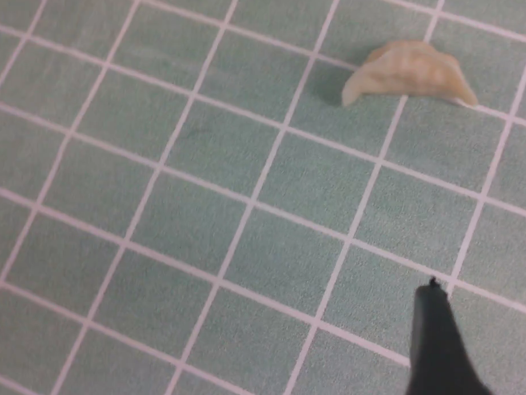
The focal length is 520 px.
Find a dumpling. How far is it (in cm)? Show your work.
Location: (406, 68)
Edge pixels: (409, 40), (410, 95)
Size in the image = sqrt((410 - 409)**2 + (95 - 40)**2) = 55 px
Actual size ~ 2.5 cm
Depth = focal length * actual size / size in the image = 520 * 2.5 / 55 = 23.6 cm
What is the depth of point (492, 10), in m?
0.252
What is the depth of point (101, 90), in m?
0.266
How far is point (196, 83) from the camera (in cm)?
26.1
